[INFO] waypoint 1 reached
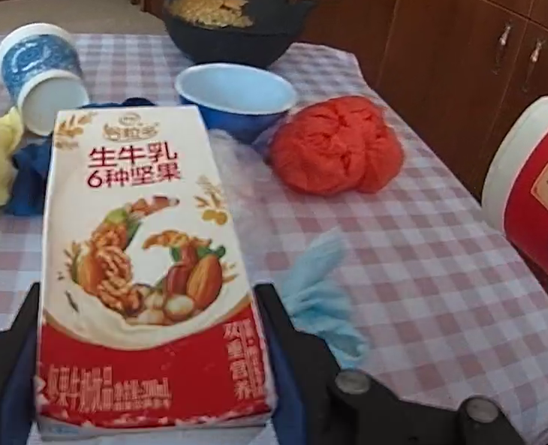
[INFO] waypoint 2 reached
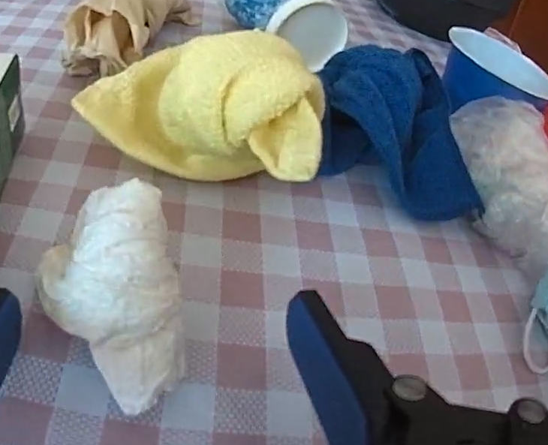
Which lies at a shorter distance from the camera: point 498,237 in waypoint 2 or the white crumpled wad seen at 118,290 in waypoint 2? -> the white crumpled wad seen at 118,290 in waypoint 2
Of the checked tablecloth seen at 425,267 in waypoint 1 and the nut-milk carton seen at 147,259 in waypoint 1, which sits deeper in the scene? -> the checked tablecloth
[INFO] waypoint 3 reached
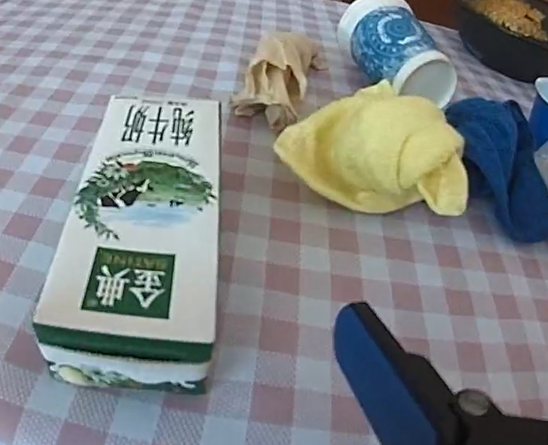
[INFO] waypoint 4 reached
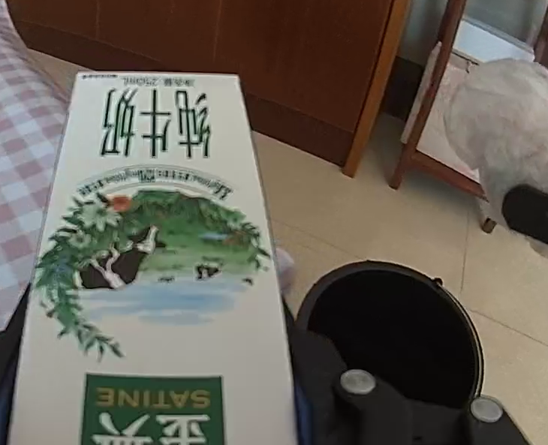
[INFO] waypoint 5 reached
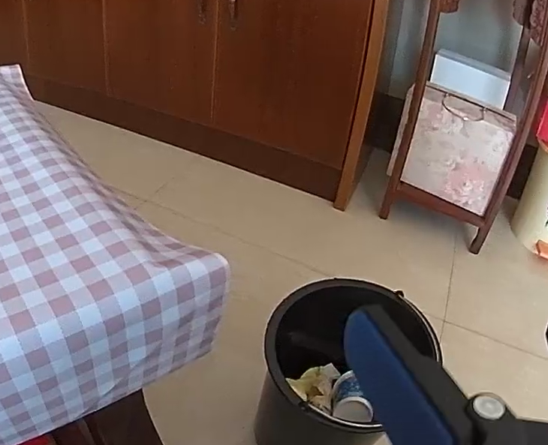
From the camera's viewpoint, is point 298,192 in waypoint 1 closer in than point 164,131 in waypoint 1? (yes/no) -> no
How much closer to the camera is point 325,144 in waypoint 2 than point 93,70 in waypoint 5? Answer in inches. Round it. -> 44 inches
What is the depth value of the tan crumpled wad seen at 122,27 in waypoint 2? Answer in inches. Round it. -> 8 inches
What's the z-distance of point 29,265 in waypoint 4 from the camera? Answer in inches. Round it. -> 8 inches
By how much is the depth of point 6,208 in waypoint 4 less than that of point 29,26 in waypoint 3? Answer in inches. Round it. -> 4 inches
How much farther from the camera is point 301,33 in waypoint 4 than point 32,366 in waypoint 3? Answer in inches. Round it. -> 32 inches
